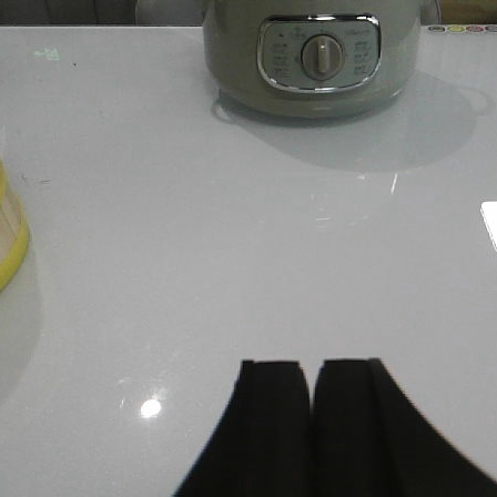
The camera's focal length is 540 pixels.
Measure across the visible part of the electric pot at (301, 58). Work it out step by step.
Physical size ≈ 22.8 cm
Edges: (206, 58), (415, 58)
Size in pixels = 415 − 206 = 209 px
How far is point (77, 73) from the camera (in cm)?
69.5
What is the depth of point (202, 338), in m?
0.384
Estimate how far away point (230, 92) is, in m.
0.600
